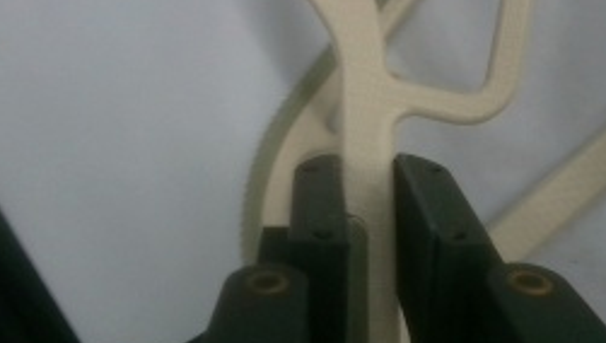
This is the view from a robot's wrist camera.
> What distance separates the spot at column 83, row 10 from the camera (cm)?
I'd estimate 15.7 cm.
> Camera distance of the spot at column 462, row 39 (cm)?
That's 14.7 cm.
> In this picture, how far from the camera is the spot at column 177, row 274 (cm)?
The camera is 14.8 cm from the spot at column 177, row 274.
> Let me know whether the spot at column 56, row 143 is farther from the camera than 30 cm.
no
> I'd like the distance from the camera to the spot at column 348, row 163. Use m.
Around 0.094 m.
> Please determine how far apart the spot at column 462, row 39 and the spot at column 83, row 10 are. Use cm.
Roughly 11.2 cm in a straight line.
